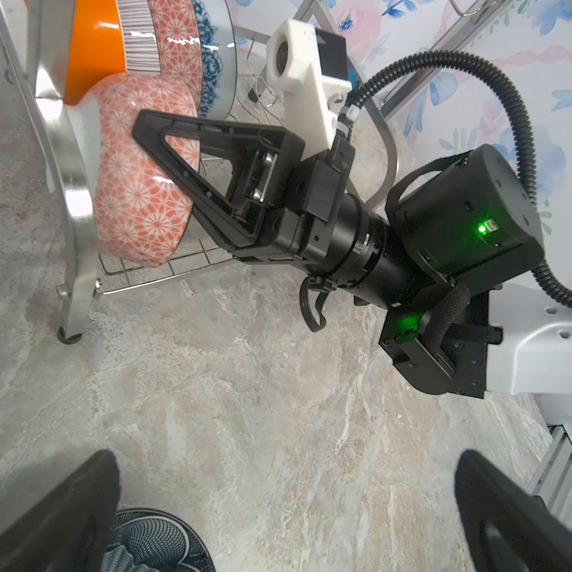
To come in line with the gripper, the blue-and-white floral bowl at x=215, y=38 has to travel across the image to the right.
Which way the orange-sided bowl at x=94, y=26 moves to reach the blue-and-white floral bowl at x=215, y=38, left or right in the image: right.
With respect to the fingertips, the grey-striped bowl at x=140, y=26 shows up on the left side of the frame.
